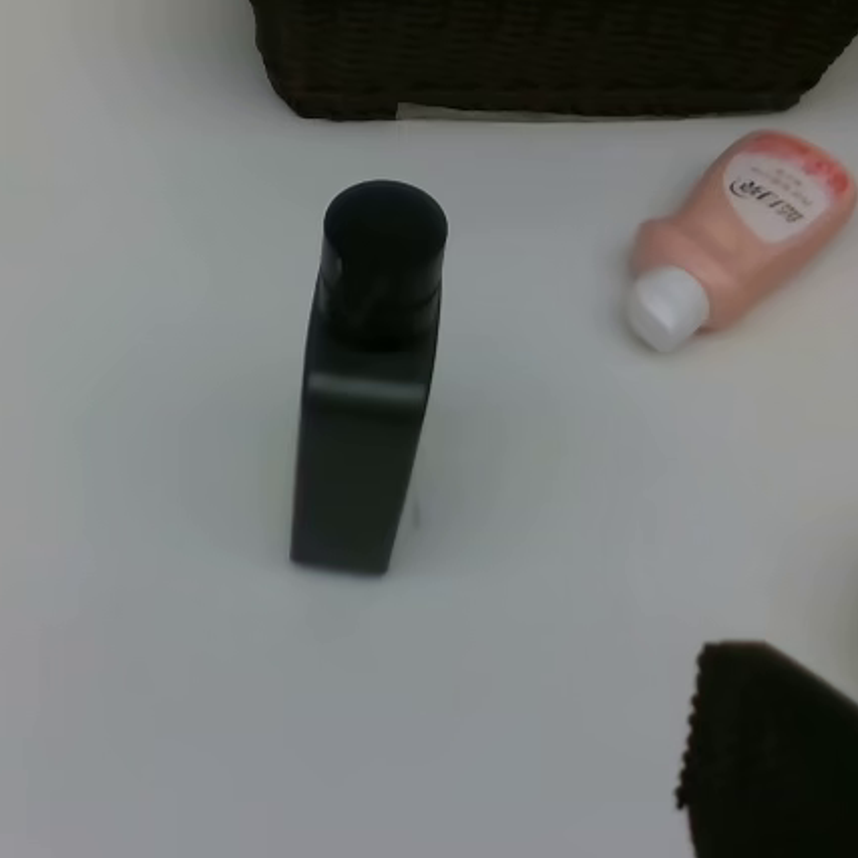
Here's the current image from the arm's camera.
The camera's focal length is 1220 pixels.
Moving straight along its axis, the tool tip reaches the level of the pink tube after 34.5 cm.
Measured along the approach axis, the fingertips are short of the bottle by 18.9 cm.
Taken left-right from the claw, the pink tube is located 16.5 cm to the right.
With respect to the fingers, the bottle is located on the right.
